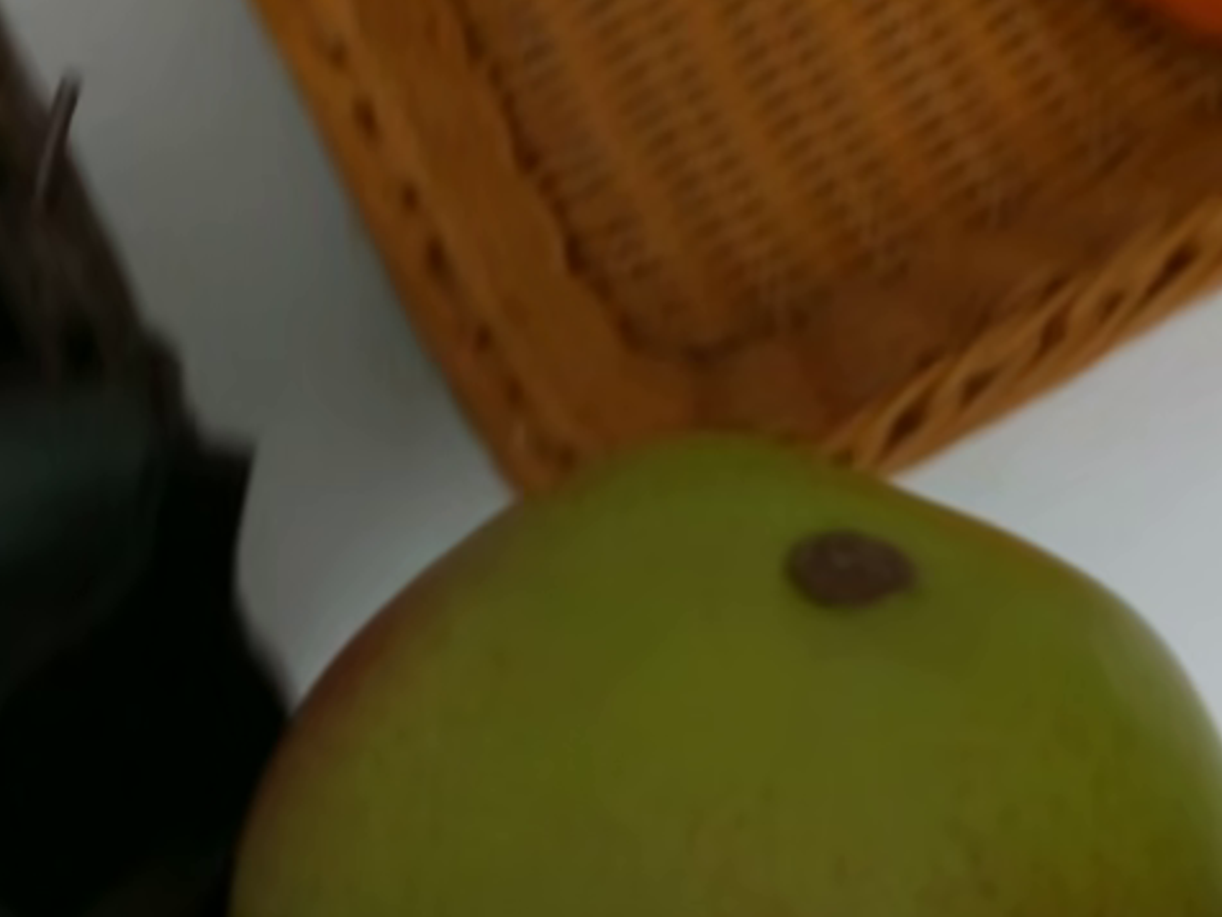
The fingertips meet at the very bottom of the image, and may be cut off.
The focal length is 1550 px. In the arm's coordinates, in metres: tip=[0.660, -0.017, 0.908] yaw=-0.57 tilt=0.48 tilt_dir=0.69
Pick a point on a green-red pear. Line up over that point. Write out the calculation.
Green-red pear: pixel (740, 823)
Spot straight below the gripper: (748, 875)
Gap right in the image ≈ -0.008 m
Gap up in the image ≈ 0.010 m
Image right, in the arm's axes = (cos(yaw), sin(yaw)) = (cos(-0.57), sin(-0.57)) = (0.842, -0.540)
Image up, in the arm's axes = (-sin(yaw), cos(yaw)) = (0.540, 0.842)
Move = gap right × image right + gap up × image up = -0.008 × (0.842, -0.540) + 0.010 × (0.540, 0.842) = (-0.001, 0.013) m
Goal = tip + move = (0.660, -0.017) + (-0.001, 0.013) = (0.659, -0.004) m
Length of the move = √((-0.001)² + 0.013²) = 0.013 m
Lined up before the move (within 0.02 m)? 0.013 < 0.02, so yes
